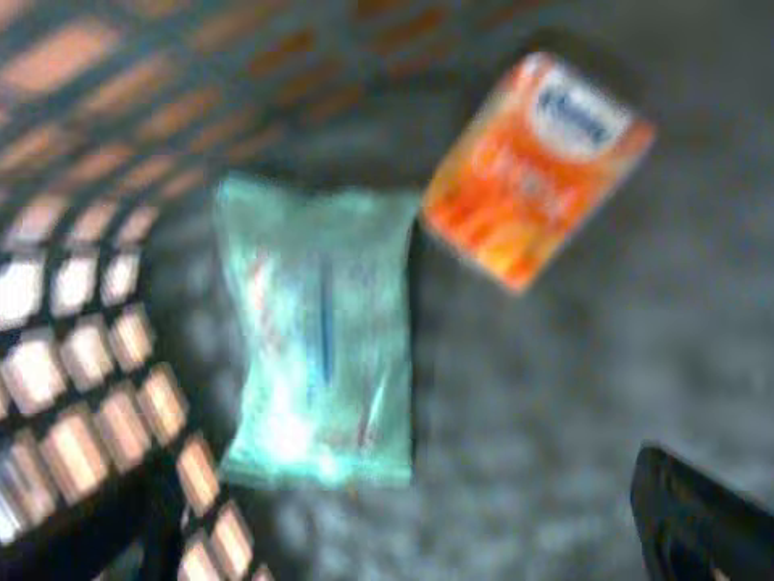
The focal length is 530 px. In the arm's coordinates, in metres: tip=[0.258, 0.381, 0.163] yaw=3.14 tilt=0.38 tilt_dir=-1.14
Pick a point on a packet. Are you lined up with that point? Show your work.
Packet: pixel (315, 249)
Going straight down, the gripper lands at: (460, 334)
Gap right in the image ≈ -0.056 m
Gap up in the image ≈ 0.037 m
Image right, in the arm's axes = (cos(yaw), sin(yaw)) = (cos(3.14), sin(3.14)) = (-1.000, 0.002)
Image up, in the arm's axes = (-sin(yaw), cos(yaw)) = (-0.002, -1.000)
Move = gap right × image right + gap up × image up = -0.056 × (-1.000, 0.002) + 0.037 × (-0.002, -1.000) = (0.056, -0.037) m
New position = tip + move = (0.258, 0.381) + (0.056, -0.037) = (0.314, 0.344) m
Distance to move = √(0.056² + (-0.037)²) = 0.067 m
Lined up (within 0.02 m)? 0.067 ≥ 0.02, so no
